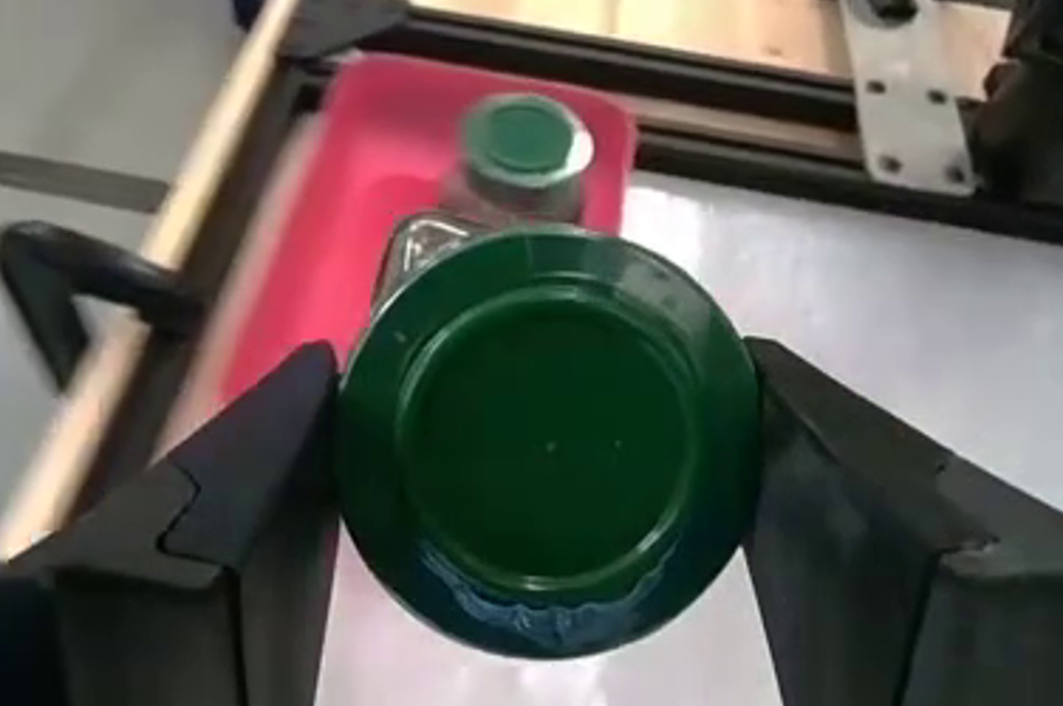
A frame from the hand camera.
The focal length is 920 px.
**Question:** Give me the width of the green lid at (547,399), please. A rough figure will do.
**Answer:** 0.04 metres

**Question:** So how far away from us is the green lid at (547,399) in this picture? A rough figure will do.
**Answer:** 0.09 metres

